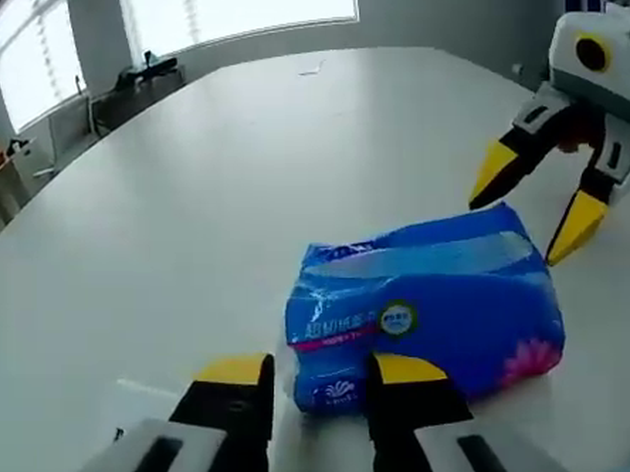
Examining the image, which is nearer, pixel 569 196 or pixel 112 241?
pixel 569 196

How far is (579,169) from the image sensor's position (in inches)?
10.16

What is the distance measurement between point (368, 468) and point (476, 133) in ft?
1.318

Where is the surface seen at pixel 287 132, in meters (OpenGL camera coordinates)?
(-0.042, 0.153, -0.428)

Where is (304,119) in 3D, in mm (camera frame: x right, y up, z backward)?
(-19, 189, -465)

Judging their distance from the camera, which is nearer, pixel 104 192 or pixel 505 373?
pixel 505 373

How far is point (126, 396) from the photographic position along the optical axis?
5.79 inches

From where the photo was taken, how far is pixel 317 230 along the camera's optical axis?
24.8cm

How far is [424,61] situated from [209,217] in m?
0.892

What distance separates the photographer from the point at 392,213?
0.251 m

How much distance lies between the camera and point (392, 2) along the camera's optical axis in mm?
1383

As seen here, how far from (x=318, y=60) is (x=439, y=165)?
3.069ft

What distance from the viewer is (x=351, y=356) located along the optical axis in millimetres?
118

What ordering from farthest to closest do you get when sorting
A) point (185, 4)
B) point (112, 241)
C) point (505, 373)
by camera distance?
point (185, 4)
point (112, 241)
point (505, 373)

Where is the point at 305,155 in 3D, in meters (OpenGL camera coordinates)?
(-0.012, 0.099, -0.359)

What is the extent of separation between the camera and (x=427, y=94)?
20.19 inches

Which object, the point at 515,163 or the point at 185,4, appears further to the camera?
the point at 185,4

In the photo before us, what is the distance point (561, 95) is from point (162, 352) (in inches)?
13.14

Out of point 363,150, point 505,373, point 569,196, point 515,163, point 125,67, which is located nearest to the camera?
point 505,373

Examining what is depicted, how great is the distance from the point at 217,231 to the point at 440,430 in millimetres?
245

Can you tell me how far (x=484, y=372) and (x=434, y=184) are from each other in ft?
0.666

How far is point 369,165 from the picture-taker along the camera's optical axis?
318mm

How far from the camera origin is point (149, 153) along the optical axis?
47.4 centimetres
